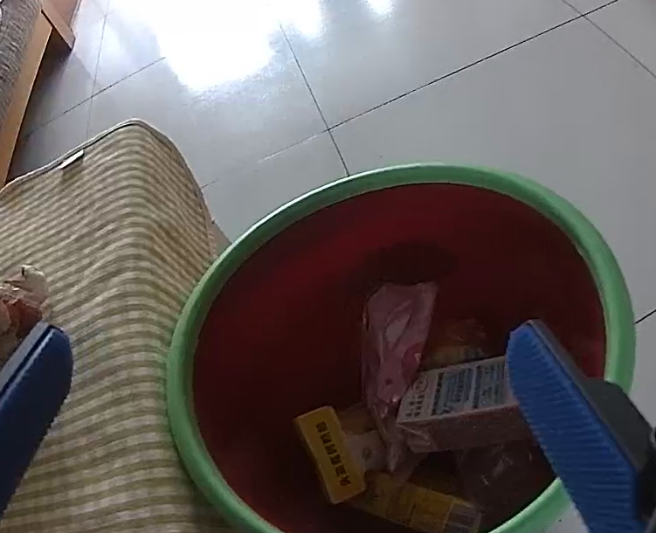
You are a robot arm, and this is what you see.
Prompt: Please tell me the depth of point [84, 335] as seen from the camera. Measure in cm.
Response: From the viewpoint of this photo, point [84, 335] is 30.7 cm away.

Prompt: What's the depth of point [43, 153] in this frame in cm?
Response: Looking through the camera, point [43, 153] is about 133.2 cm away.

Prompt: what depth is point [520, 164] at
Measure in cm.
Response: From where the picture was taken, point [520, 164] is about 80.8 cm away.

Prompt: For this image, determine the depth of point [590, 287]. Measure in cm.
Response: From the lens, point [590, 287] is about 25.3 cm away.

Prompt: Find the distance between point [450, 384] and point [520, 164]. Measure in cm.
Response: The vector from point [450, 384] to point [520, 164] has a length of 55.2 cm.

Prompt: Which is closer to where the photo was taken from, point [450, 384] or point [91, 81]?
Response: Measured from the camera, the closer of point [450, 384] and point [91, 81] is point [450, 384].

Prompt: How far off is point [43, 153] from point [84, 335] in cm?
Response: Point [84, 335] and point [43, 153] sit about 126.0 cm from each other.

